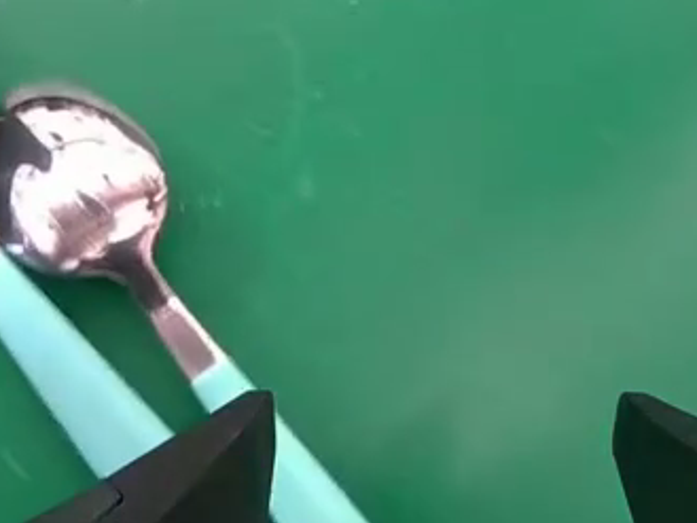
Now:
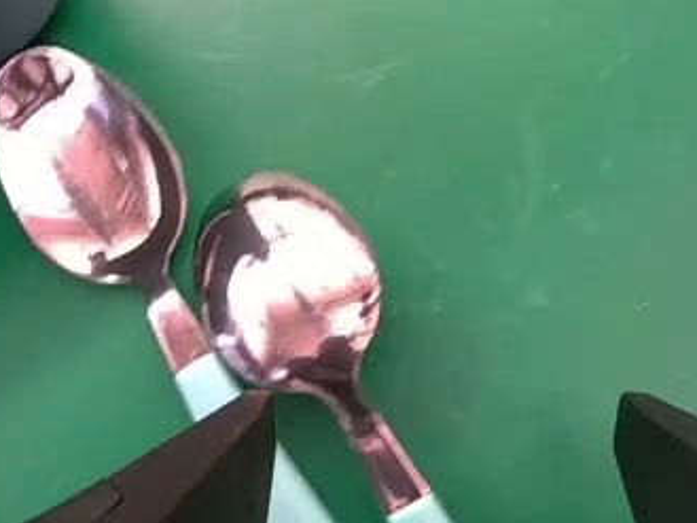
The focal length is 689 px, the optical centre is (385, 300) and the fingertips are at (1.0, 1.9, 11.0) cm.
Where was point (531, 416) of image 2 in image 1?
[310, 290]
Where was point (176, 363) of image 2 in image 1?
out of view
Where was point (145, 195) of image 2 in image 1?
out of view
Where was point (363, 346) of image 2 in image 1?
[151, 236]
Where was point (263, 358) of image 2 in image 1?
[53, 253]
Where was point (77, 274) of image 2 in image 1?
out of view
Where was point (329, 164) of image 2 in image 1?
[102, 74]
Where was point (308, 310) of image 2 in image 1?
[94, 208]
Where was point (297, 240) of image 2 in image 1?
[78, 147]
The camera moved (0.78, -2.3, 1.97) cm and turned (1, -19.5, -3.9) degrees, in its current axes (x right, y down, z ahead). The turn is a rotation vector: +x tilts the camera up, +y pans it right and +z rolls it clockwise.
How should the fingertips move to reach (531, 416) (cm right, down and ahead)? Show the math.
Same point in image 1: (310, 290)
Lens distortion: small
Corrected for the turn = (310, 290) rotated by (-1, 19.5, 3.9) degrees = (548, 305)
Disparity in y = 305 - 416 = -111 px
Pixels from centre = 305 - 300 = 5 px
Depth = (focal length * move down - pixels from centre * move ahead) / disparity = (689 * (-2.3) - 5 * 1.97) / (-111) = (-1584.7 - 9.85) / (-111) = -1594.55 / (-111) = 14.4 cm
Right of the camera = (x - centre x) * depth / focal length = (531 - 385) * 14.4 / 689 = 3.1 cm
Down from the camera = (y - centre y) * depth / focal length = (416 - 300) * 14.4 / 689 = 2.4 cm
Offset = (right, down, depth) - fingertips = (3.1, 2.4, 14.4) - (1.0, 1.9, 11.0) = (2.1, 0.5, 3.4) cm
Would the fingertips close on that exact spot? no
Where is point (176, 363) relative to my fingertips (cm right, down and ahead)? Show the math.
Same point in image 1: out of view, so can't triangulate
Estimated depth ≈ 14.4 cm
Right of the camera = (x - centre x) * depth / focal length = (176 - 385) * 14.4 / 689 = -4.4 cm
Down from the camera = (y - centre y) * depth / focal length = (363 - 300) * 14.4 / 689 = 1.3 cm
Offset = (right, down, depth) - fingertips = (-4.4, 1.3, 14.4) - (1.0, 1.9, 11.0) = (-5.4, -0.6, 3.4) cm
Would the fingertips close on that exact spot? no
